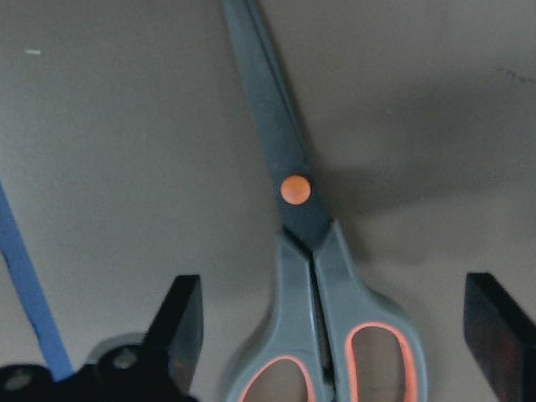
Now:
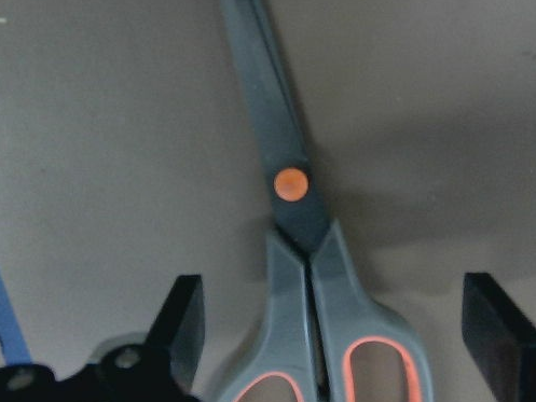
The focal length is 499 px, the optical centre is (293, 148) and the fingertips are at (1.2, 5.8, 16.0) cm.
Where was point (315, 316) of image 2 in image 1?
[319, 305]
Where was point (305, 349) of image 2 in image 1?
[311, 335]
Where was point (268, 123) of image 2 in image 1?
[273, 136]
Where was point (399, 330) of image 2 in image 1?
[395, 316]
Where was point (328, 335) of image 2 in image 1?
[331, 322]
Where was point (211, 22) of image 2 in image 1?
[222, 48]
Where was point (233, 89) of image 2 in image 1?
[242, 106]
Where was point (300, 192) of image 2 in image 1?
[303, 196]
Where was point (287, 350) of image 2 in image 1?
[295, 336]
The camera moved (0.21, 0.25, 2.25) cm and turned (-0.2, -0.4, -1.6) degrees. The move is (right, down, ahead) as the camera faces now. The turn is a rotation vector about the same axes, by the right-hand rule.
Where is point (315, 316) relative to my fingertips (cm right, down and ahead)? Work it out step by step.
Match in image 1: (319, 305)
Lens distortion: small, but the shift is too small to rely on once the turn is undone
Depth by eye ≈ 16.6 cm
Right of the camera = (x - centre x) * depth / focal length = (315 - 293) * 16.6 / 499 = 0.7 cm
Down from the camera = (y - centre y) * depth / focal length = (316 - 148) * 16.6 / 499 = 5.6 cm
Offset = (right, down, depth) - fingertips = (0.7, 5.6, 16.6) - (1.2, 5.8, 16.0) = (-0.5, -0.2, 0.6) cm
Between the fingers? maybe
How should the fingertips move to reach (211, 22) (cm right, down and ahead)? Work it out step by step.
Match in image 1: (222, 48)
Lens distortion: small
Without the rotation = (222, 48) rotated by (0.2, 0.4, 1.6) degrees = (228, 44)
Shift in y = 44 - 22 = 22 px
Pixels from centre = 44 - 148 = -104 px
Depth = (focal length * move down - pixels from centre * move ahead) / shift = (499 * 0.25 - (-104) * 2.25) / 22 = (124.75 - (-234)) / 22 = 358.75 / 22 = 16.3 cm
Right of the camera = (x - centre x) * depth / focal length = (211 - 293) * 16.3 / 499 = -2.7 cm
Down from the camera = (y - centre y) * depth / focal length = (22 - 148) * 16.3 / 499 = -4.1 cm
Offset = (right, down, depth) - fingertips = (-2.7, -4.1, 16.3) - (1.2, 5.8, 16.0) = (-3.9, -9.9, 0.3) cm
Between the fingers? no
